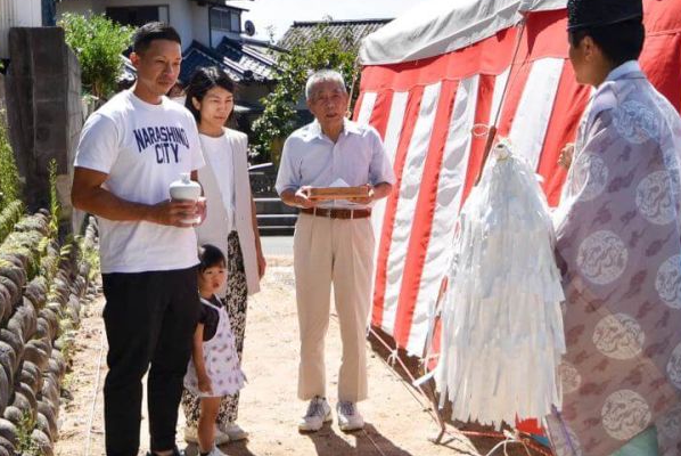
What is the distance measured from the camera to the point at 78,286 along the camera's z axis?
851 centimetres

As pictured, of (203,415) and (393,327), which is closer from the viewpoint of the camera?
(203,415)

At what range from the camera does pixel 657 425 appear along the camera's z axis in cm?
301

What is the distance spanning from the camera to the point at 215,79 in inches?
187

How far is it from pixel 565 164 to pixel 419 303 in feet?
8.61

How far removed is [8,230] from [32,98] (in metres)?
3.12

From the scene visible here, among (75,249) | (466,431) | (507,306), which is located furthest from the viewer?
(75,249)

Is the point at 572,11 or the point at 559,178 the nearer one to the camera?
the point at 572,11

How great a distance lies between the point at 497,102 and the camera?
5.18 meters

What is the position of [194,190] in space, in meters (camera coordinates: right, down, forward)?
(-0.55, -0.14, 3.78)

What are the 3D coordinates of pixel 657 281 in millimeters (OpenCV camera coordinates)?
(948, 158, 2952)

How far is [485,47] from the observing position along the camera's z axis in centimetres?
555

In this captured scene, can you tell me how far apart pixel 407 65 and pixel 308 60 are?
1720 centimetres

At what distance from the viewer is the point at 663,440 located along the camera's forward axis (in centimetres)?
301

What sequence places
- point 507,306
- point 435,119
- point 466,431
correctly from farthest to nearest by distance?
point 435,119
point 466,431
point 507,306

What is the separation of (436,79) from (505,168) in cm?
350

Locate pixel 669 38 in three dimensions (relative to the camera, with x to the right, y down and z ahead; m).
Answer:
(1.18, -0.68, 3.53)

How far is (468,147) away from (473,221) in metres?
2.63

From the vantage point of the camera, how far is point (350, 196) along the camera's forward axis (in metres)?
4.87

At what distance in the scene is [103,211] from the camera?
3.75m

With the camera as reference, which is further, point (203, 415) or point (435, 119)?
point (435, 119)

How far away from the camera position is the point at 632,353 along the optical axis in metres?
2.96

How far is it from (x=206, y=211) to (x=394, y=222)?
229 cm
